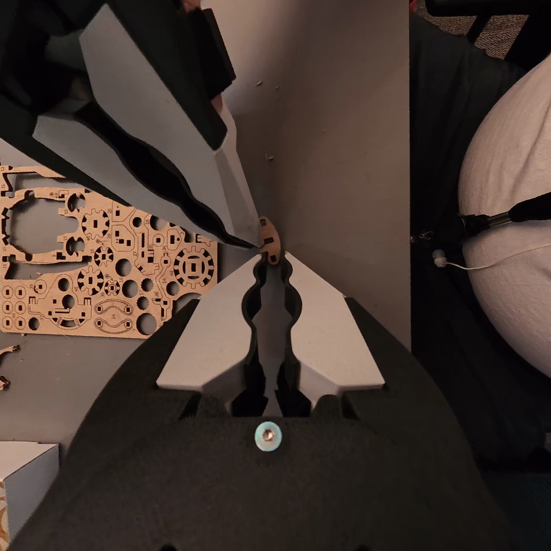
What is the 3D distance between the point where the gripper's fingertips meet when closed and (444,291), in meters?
0.223

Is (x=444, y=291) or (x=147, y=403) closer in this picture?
(x=147, y=403)

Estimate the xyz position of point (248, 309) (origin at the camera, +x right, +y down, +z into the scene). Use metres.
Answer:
(-0.011, 0.014, 0.098)

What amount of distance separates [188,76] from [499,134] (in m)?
0.262

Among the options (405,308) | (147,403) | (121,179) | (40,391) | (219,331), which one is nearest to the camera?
(147,403)

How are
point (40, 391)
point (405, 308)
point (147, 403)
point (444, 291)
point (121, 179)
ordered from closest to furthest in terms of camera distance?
1. point (147, 403)
2. point (121, 179)
3. point (405, 308)
4. point (40, 391)
5. point (444, 291)

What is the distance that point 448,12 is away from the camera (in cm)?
25.5

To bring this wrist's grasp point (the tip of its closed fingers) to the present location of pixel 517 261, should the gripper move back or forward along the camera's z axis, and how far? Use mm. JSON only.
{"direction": "forward", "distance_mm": 28}

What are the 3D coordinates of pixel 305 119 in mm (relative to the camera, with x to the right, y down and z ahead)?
(20, -106, 156)

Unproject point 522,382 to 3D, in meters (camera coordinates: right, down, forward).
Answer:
(0.258, 0.112, 0.242)

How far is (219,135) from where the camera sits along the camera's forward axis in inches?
3.31

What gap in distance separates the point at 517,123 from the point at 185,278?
0.942ft

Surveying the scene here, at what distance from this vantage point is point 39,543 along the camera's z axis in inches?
1.58

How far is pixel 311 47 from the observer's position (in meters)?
0.157

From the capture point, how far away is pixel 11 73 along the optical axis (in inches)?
2.84

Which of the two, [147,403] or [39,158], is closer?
[147,403]

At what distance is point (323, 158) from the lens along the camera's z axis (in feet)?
0.505

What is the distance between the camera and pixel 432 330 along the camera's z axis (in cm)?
26.0

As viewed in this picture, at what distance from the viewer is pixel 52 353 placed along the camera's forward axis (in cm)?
18.0

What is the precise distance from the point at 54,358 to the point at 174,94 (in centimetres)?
21.5

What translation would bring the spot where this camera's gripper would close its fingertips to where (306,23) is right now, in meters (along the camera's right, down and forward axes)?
(0.022, -0.157, 0.005)

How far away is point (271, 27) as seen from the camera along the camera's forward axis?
0.528 feet

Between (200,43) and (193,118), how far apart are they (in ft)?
0.098

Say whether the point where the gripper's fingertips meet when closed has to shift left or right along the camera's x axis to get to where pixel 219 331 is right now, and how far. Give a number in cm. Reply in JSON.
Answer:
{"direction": "left", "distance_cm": 1.9}

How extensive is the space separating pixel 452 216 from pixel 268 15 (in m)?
0.222

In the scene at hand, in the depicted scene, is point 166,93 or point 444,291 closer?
point 166,93

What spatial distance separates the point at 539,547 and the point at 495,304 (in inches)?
9.33
